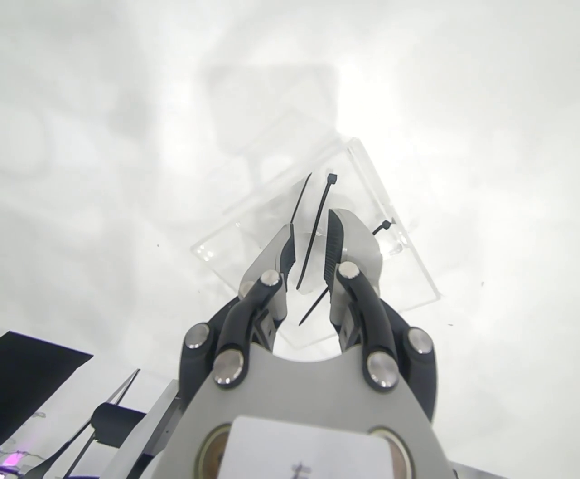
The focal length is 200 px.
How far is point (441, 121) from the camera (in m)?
0.105
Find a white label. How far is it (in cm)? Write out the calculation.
Pixel: (263, 448)
Edges: (226, 447), (389, 447)
Apparent span = 389 − 226 = 163 px
Physical span ≈ 3.6 cm
Distance from the camera = focal length × physical span / apparent span = 200 × 3.6 / 163 = 4.4 cm
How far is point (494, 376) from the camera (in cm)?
19.8
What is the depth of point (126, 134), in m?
0.116
